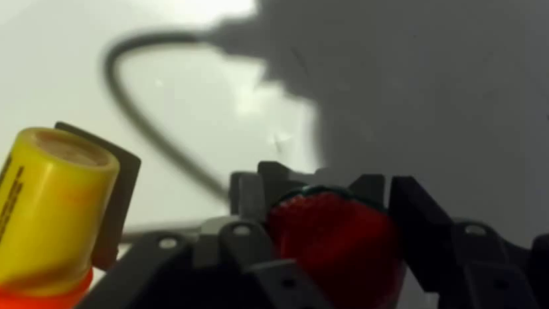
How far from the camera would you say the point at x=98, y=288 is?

Maybe 10.0cm.

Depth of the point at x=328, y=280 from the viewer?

I'd estimate 13.3cm.

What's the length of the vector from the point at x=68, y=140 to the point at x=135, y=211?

It comes to 4.2cm.

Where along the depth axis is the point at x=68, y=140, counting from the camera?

Close to 18.0cm.

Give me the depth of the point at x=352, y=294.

13.5cm from the camera.

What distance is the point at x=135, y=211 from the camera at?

20.3cm or so.

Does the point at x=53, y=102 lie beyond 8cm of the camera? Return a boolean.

true

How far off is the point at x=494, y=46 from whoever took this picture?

Estimated at 16.9cm.

